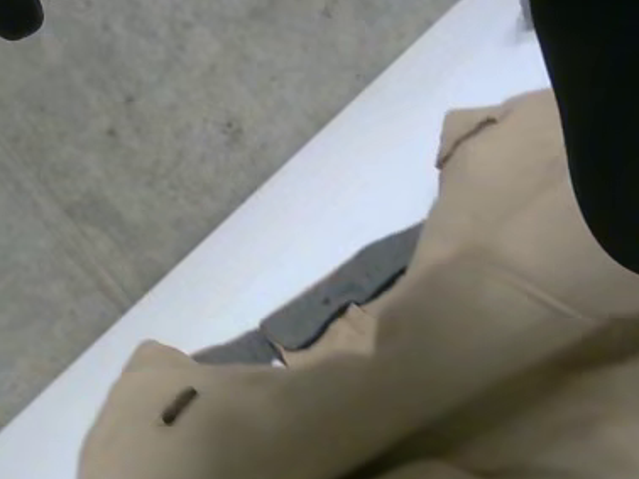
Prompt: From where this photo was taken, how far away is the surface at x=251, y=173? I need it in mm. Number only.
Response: 755

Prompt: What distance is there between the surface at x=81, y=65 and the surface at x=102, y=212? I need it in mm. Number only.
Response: 151

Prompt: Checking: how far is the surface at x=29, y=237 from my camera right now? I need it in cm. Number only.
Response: 62.0

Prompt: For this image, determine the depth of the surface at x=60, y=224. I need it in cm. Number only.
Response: 63.6

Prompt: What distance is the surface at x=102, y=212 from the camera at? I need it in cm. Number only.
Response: 66.0

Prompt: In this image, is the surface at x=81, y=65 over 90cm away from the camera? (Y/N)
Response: N

